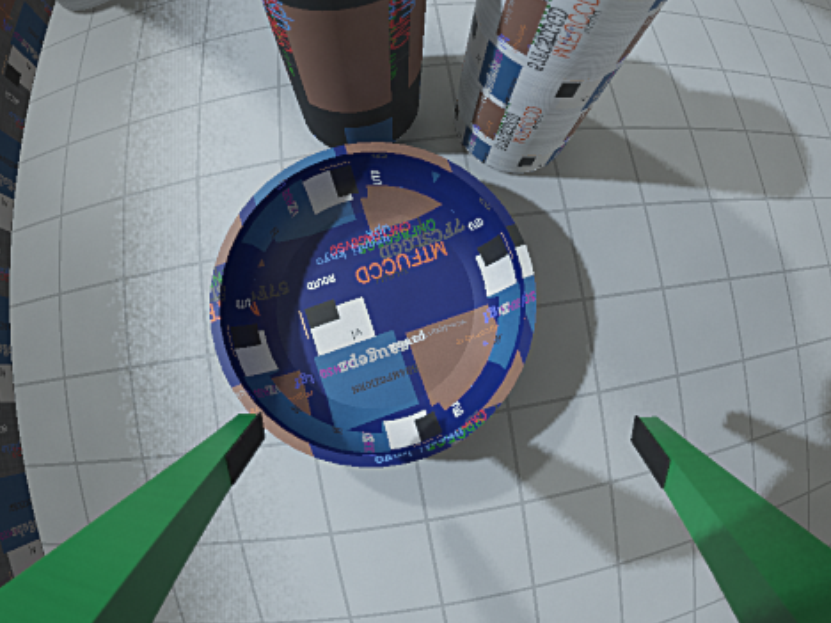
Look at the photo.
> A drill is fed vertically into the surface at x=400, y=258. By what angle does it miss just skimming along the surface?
90°
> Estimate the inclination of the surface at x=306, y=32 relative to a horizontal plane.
90°
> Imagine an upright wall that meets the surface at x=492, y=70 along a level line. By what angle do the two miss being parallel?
0°
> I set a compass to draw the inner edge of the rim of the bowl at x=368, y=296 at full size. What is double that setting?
10.8 cm
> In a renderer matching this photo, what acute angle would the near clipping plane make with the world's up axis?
83°
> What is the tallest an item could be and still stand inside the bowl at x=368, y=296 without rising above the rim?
2.7 cm
